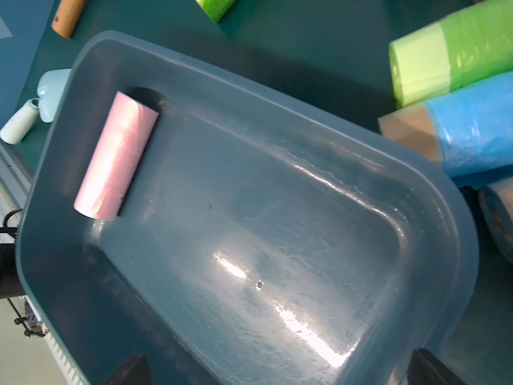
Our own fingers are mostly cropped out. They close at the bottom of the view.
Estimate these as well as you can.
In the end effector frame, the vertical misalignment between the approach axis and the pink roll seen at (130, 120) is 2.2 inches up.
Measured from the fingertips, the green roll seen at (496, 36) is 7.6 inches away.
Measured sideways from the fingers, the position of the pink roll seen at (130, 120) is 5.7 inches left.
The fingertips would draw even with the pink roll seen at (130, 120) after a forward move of 8.6 inches.
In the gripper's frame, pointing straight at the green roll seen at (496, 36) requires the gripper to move up.
